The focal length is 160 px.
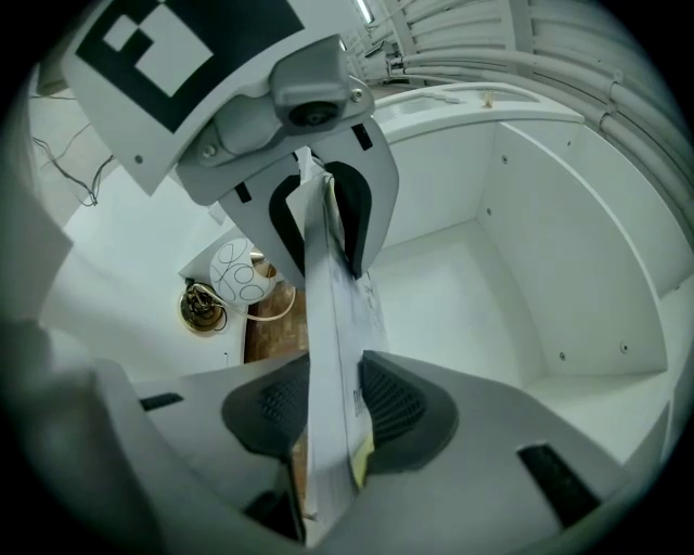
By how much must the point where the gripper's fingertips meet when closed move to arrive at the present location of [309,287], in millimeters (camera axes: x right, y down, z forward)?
(-15, -44, -13)

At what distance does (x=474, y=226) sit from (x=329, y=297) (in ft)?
1.372

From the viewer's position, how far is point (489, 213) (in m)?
0.276

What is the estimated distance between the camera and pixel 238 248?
0.249 meters

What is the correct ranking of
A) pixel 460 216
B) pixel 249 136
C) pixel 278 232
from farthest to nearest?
pixel 460 216, pixel 278 232, pixel 249 136

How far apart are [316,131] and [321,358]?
0.120 m

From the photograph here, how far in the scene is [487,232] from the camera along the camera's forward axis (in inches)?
12.07

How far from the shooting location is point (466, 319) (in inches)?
10.52

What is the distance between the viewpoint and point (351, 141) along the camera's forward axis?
0.276ft

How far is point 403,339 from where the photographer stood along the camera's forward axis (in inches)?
11.85

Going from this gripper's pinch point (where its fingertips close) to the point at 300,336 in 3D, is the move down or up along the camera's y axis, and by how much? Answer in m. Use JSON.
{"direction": "down", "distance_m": 0.141}

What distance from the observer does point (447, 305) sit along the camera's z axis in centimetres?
29.4

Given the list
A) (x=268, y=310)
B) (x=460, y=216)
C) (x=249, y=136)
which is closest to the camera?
(x=249, y=136)

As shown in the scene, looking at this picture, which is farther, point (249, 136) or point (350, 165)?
point (350, 165)

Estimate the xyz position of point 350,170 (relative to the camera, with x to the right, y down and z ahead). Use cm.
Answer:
(0.3, -6.6, 9.6)

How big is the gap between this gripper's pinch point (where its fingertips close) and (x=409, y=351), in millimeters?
242

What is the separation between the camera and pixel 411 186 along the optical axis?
25.7 centimetres

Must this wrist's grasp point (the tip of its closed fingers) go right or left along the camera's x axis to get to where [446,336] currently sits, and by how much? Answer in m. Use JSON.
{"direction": "right", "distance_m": 0.195}

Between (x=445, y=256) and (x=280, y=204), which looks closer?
(x=280, y=204)

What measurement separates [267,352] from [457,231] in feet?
2.148

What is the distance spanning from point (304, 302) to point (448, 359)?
421 mm

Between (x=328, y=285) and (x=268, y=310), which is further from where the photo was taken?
(x=268, y=310)

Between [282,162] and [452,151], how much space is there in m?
0.266

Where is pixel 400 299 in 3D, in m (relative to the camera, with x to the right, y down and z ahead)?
(0.116, 0.060, 0.339)

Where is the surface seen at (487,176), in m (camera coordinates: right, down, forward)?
(0.270, -0.184, 0.229)

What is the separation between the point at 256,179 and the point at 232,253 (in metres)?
0.208

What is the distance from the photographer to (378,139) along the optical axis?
0.086 m
